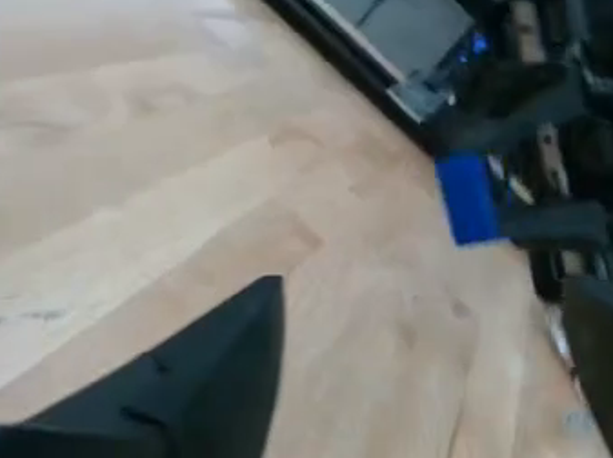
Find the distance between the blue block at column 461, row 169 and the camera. ~9.2 inches
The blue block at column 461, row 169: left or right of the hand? Right
